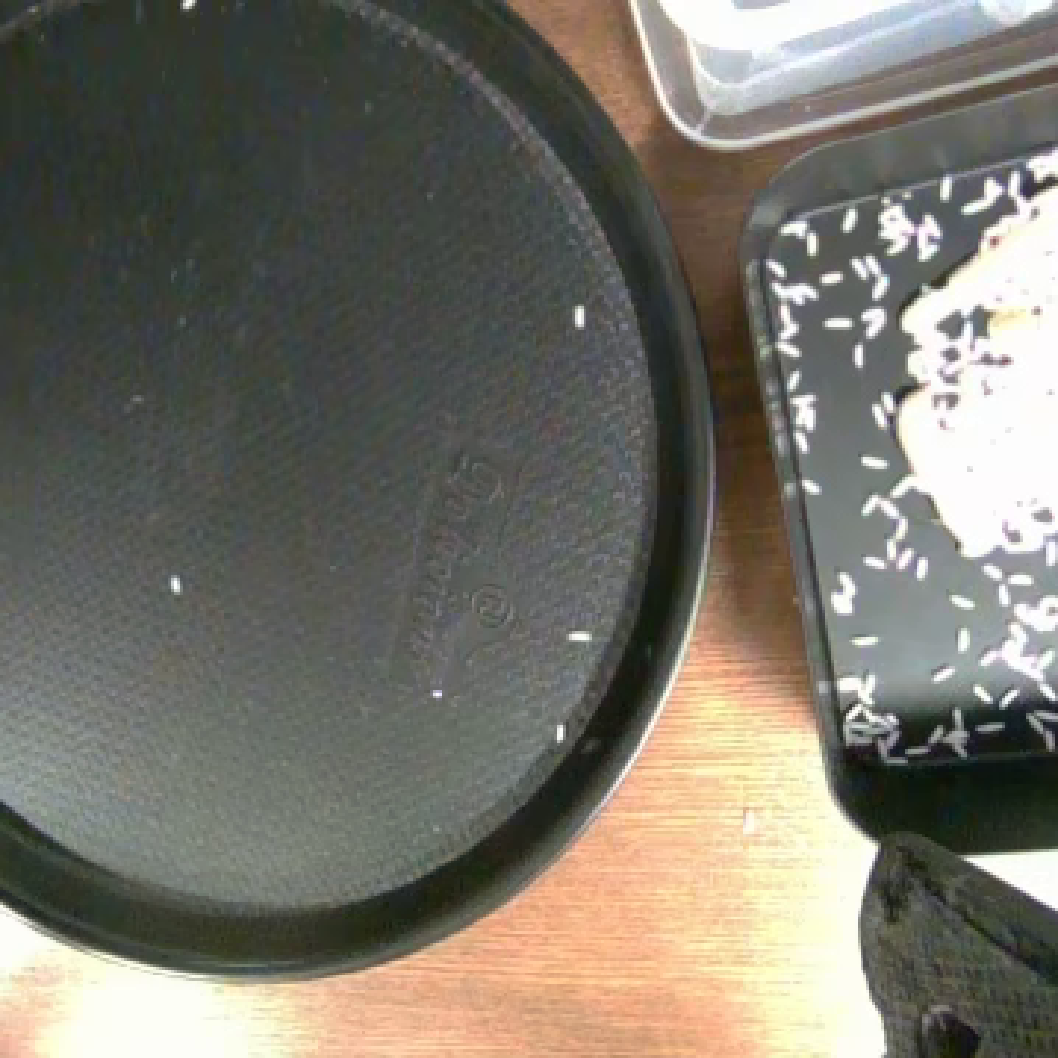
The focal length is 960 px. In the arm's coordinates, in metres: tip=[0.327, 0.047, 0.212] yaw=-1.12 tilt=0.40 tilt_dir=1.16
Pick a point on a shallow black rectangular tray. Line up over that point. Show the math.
Shallow black rectangular tray: at (1018, 797)
Spot straight below the gripper: (589, 558)
Offset right in the picture ≈ 0.121 m
Offset up in the picture ≈ -0.058 m
Picture right, in the arm's axes = (cos(yaw), sin(yaw)) = (cos(-1.12), sin(-1.12)) = (0.436, -0.900)
Picture up, in the arm's axes = (-sin(yaw), cos(yaw)) = (0.900, 0.436)
Move = offset right * picture right + offset up * picture up = 0.121 * (0.436, -0.900) + (-0.058) * (0.900, 0.436) = (0.001, -0.134) m
New position = tip + move = (0.327, 0.047) + (0.001, -0.134) = (0.328, -0.087) m
Length of the move = sqrt(0.001^2 + (-0.134)^2) = 0.134 m
Lined up before the move (within 0.02 m)? 0.134 >= 0.02, so no
